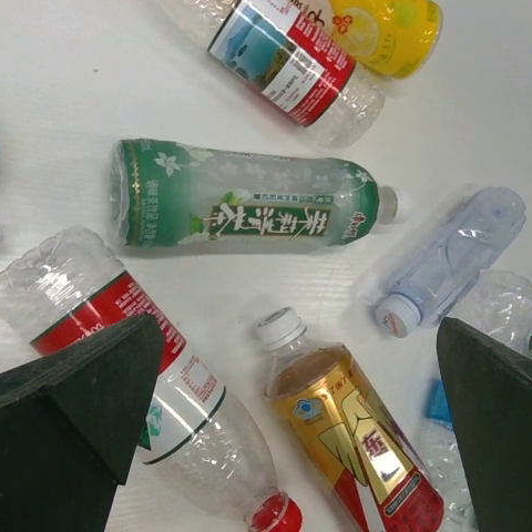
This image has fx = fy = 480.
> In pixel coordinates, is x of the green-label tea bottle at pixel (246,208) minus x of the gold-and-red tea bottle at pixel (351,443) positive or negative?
Negative.
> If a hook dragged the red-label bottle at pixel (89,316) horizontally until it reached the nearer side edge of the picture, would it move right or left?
Left.
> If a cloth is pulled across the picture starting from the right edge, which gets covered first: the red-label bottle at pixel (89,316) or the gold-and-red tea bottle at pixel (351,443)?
The gold-and-red tea bottle.
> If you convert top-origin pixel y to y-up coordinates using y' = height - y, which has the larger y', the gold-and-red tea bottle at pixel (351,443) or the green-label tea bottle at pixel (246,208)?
The green-label tea bottle.
